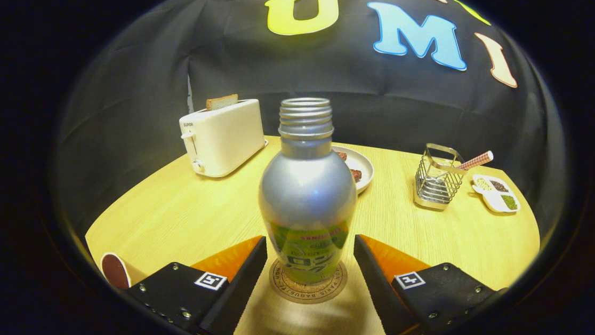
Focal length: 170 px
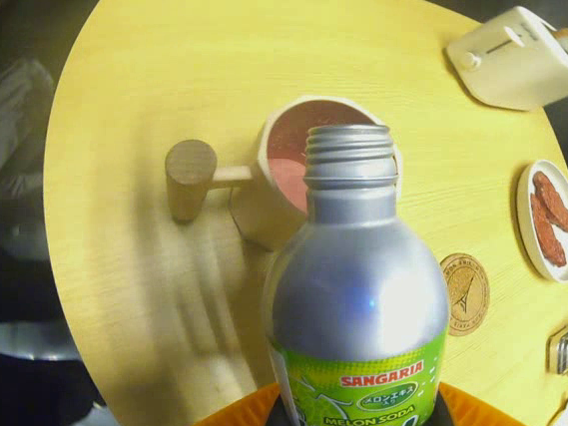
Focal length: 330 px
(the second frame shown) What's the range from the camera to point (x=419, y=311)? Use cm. 7.9 centimeters
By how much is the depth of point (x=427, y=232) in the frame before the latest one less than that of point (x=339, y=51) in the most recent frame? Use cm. 16.0 centimeters
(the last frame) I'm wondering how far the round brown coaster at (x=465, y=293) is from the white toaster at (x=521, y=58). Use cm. 36.2 centimeters
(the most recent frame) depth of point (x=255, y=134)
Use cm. 28.3 centimeters
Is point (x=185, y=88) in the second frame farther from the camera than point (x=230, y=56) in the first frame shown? No
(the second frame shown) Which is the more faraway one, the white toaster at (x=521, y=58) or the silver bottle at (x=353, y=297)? The white toaster
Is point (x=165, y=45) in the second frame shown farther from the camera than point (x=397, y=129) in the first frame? No
